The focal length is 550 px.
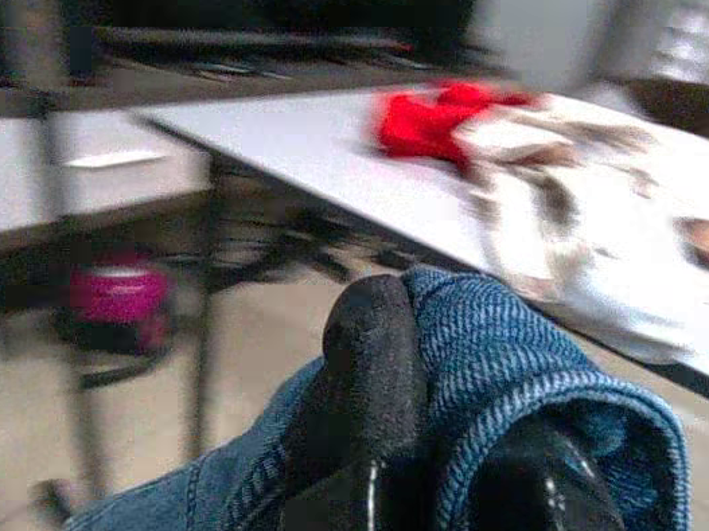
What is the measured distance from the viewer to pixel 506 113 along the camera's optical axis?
53.0cm

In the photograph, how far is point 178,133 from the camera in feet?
1.80

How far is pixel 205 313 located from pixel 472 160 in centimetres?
42.1

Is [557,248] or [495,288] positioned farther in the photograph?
[557,248]

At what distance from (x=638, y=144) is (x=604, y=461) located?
19.84 inches

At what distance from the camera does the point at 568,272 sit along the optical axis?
0.36m

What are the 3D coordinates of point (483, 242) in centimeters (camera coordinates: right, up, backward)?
(9.9, 1.7, -41.5)

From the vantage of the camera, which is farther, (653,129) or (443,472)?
(653,129)

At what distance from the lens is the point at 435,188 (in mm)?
498

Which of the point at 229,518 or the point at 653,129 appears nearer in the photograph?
the point at 229,518

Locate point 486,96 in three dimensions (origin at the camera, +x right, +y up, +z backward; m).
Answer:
(0.157, 0.202, -0.644)

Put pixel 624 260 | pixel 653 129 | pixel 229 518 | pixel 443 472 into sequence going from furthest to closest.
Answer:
1. pixel 653 129
2. pixel 624 260
3. pixel 229 518
4. pixel 443 472

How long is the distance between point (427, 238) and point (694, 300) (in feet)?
0.61

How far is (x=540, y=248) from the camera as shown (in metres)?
0.39

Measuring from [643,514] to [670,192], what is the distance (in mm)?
449

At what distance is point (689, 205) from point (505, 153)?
158mm

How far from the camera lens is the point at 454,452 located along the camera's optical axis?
60 millimetres

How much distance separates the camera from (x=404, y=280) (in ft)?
0.34

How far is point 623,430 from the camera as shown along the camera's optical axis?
66mm

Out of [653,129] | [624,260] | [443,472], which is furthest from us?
[653,129]

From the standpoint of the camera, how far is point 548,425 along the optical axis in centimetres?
6.1

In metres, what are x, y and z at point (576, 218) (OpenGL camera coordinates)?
(0.166, 0.035, -0.401)
